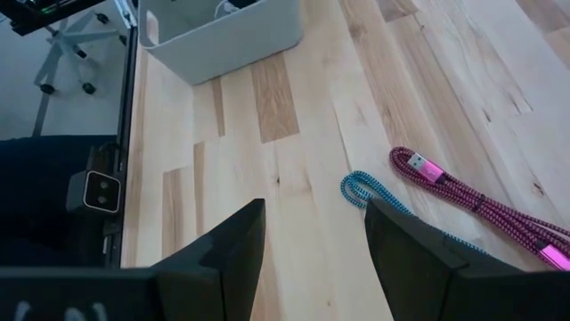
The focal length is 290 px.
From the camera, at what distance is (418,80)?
0.316 metres

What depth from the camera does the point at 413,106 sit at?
0.305 meters

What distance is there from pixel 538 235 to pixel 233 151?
295 millimetres

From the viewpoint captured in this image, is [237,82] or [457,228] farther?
[237,82]

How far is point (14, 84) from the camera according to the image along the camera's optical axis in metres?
2.006

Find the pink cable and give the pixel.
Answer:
(482,207)

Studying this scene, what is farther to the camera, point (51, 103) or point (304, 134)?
point (51, 103)

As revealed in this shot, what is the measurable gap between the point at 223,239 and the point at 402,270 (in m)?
0.048

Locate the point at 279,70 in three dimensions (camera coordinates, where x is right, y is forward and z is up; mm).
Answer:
(-12, 378, 120)

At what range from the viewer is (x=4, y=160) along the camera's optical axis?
487 mm

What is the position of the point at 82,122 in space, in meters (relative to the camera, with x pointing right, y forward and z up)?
(-1.204, 1.671, 0.234)

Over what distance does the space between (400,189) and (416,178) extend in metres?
0.018

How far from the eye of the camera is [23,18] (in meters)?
0.555

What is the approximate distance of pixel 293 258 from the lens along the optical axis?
0.277m

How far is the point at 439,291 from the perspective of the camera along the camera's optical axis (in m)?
0.061

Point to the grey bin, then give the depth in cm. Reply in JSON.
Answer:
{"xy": [223, 36], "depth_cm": 34.1}

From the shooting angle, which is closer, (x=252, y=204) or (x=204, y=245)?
(x=204, y=245)

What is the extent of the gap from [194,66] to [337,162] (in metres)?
0.221

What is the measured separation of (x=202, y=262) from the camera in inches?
2.41
